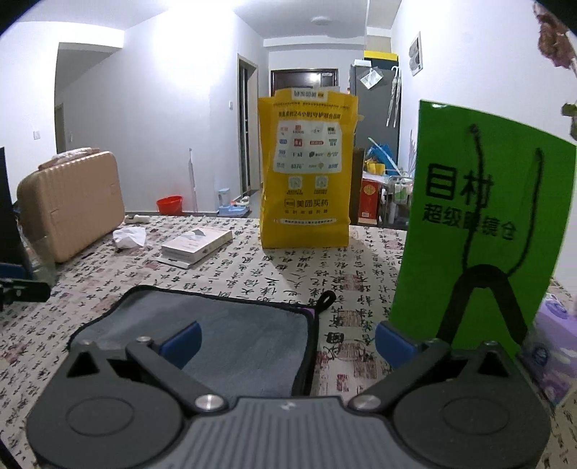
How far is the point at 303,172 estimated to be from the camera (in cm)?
44.5

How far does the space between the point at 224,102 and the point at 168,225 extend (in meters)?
2.708

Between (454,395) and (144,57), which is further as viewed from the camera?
(144,57)

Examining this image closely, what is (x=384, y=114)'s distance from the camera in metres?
2.494

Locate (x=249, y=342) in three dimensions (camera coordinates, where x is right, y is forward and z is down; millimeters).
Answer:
(-46, 286, 92)

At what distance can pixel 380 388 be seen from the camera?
0.200 ft

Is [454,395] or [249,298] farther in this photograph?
[249,298]

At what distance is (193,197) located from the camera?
9.340ft

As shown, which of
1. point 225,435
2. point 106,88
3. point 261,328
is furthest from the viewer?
point 106,88

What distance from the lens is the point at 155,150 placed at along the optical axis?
2.661 meters

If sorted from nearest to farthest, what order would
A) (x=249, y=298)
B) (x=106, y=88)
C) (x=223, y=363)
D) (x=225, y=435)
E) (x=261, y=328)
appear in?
(x=225, y=435)
(x=223, y=363)
(x=261, y=328)
(x=249, y=298)
(x=106, y=88)

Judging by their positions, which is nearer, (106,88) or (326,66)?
(106,88)

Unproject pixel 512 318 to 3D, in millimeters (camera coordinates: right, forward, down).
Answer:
(230, 201, 59)

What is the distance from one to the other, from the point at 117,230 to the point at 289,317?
1.805 ft

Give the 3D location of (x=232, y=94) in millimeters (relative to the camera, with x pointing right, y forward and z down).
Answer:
(-725, 2830, -2068)

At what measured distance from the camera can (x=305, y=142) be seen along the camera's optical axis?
1.362ft

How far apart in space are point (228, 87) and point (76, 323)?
3.265 metres

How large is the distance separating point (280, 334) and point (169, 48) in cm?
334.9

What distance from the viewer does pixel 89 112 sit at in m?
2.488

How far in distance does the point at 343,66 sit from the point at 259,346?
4.760m

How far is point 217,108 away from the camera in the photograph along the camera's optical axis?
256.9cm

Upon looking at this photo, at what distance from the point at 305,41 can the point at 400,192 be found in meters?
3.481

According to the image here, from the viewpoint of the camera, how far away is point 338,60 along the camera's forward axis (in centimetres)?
351.9
